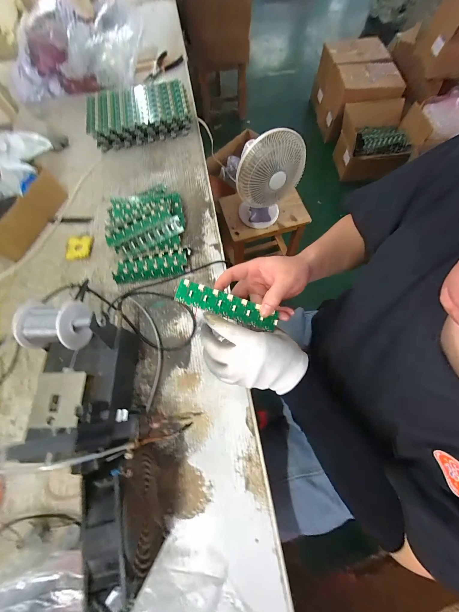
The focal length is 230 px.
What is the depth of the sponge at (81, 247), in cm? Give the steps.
Opposite edges: (66, 247), (92, 247)
Actual span ≈ 5.7 cm
Span in the image = 92 - 66 = 26 px
Depth = focal length · actual span / span in the image = 230 · 5.7 / 26 = 50.4 cm
